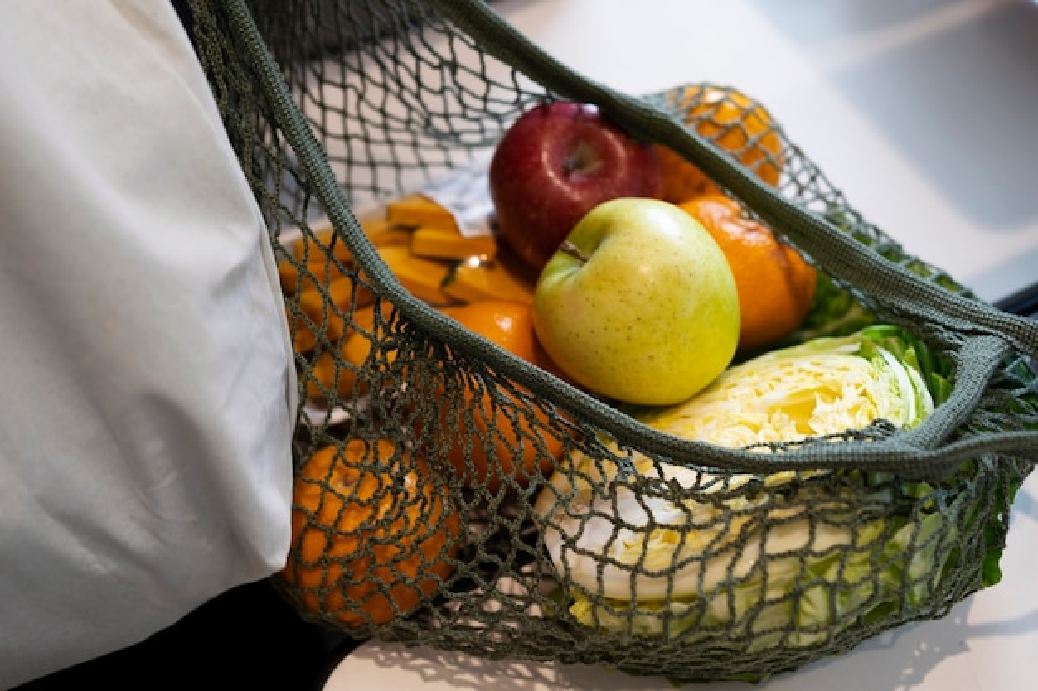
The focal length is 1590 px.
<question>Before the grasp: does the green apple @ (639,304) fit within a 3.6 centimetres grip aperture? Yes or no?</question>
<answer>No.</answer>
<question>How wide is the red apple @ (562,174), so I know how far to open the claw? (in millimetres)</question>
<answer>It's about 67 millimetres across.</answer>
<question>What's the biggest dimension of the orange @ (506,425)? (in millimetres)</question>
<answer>It measures roughly 75 millimetres.</answer>
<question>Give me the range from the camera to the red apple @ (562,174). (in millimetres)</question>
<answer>It's 690 millimetres away.</answer>
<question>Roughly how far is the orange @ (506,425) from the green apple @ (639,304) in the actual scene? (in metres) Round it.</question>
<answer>It's about 0.07 metres.</answer>
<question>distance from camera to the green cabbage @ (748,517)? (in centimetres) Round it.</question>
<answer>The green cabbage @ (748,517) sits about 57 centimetres away.</answer>
